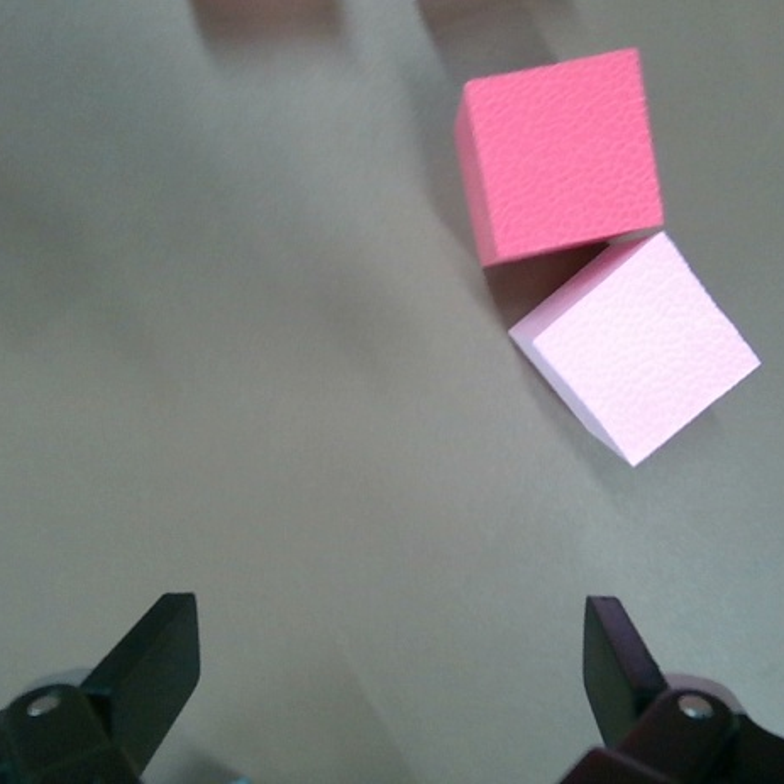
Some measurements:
Say the pale pink block @ column 632, row 342 is blown rightward. Does it drift toward the edge or the middle of the image?
a: the edge
b: the middle
Answer:
a
Compared with panning right, does panning the camera left carry less or more chance of the pale pink block @ column 632, row 342 blocking the middle of the view?
a: more
b: less
Answer:
b
